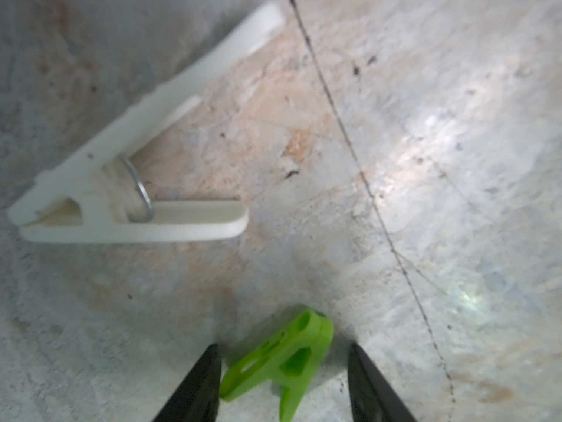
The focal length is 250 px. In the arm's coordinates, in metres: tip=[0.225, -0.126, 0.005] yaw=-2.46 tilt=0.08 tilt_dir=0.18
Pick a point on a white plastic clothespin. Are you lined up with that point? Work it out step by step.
White plastic clothespin: pixel (48, 210)
Where the gripper would land: (279, 354)
Gap right in the picture ≈ -0.055 m
Gap up in the picture ≈ 0.062 m
Picture right, in the arm's axes = (cos(yaw), sin(yaw)) = (cos(-2.46), sin(-2.46)) = (-0.777, -0.630)
Picture up, in the arm's axes = (-sin(yaw), cos(yaw)) = (0.630, -0.777)
Move = gap right × picture right + gap up × picture up = -0.055 × (-0.777, -0.630) + 0.062 × (0.630, -0.777) = (0.082, -0.014) m
New position = tip + move = (0.225, -0.126) + (0.082, -0.014) = (0.307, -0.140) m
Distance to move = √(0.082² + (-0.014)²) = 0.083 m
Lined up (within 0.02 m)? 0.083 ≥ 0.02, so no
